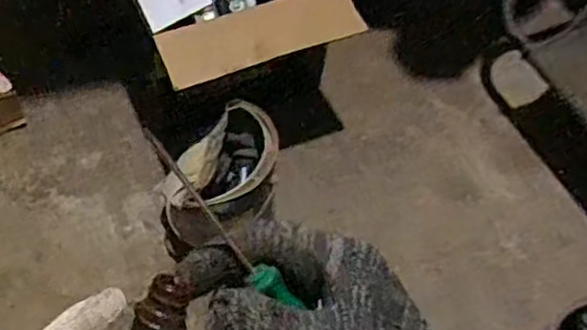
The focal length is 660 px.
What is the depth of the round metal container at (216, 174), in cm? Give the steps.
Endpoints: (258, 106), (175, 259)
Physical size ≈ 23.6 cm
Size in the image = sqrt((258 - 175)^2 + (259 - 106)^2) = 174 px
Distance from the camera = focal length * physical size / size in the image = 660 * 23.6 / 174 = 89.5 cm
